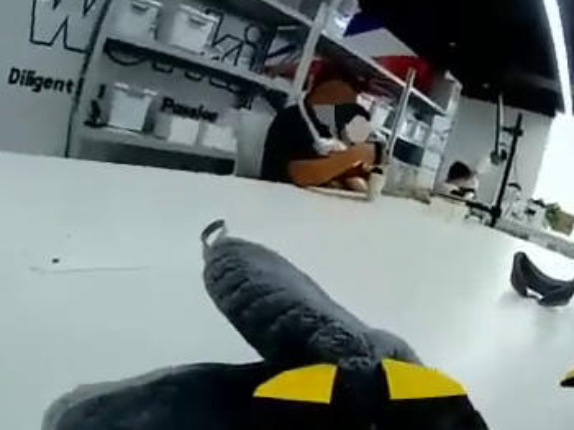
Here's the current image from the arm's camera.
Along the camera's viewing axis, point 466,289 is 22.7 inches out.
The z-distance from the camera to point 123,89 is 77.5 inches.
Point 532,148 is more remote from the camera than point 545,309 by 161.9 inches.
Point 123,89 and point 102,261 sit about 78.4 inches from each other.
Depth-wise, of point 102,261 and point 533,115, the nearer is point 102,261.
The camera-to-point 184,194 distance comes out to 30.6 inches.
